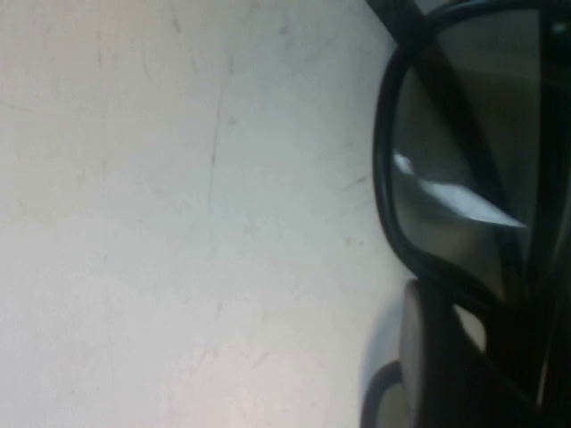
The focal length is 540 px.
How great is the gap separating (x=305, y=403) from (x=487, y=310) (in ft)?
0.20

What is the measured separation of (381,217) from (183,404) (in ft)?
0.27

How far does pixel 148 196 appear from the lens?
0.14 metres

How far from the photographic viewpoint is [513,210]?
0.433ft

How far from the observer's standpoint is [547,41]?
12.1 centimetres

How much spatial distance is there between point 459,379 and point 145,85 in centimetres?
9.7

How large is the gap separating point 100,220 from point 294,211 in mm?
51

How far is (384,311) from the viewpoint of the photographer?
0.15 metres

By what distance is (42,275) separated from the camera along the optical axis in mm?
148

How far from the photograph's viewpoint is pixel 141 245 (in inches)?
5.71

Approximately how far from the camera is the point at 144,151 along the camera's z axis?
0.14m

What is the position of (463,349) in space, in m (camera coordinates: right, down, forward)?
(0.029, 0.020, 0.087)

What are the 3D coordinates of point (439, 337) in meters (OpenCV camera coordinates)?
(0.026, 0.019, 0.090)

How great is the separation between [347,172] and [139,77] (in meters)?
0.06

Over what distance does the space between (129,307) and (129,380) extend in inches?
0.94

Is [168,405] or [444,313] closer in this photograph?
[444,313]

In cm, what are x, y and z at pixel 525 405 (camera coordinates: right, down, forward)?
(3.1, 2.3, 7.1)

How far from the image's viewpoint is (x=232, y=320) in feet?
0.50

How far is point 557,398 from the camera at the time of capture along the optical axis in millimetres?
110

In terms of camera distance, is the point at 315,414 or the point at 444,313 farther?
the point at 315,414

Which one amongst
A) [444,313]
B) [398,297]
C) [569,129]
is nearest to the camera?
[444,313]

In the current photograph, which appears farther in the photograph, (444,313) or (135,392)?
(135,392)

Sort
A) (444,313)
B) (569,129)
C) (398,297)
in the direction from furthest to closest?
(398,297), (569,129), (444,313)
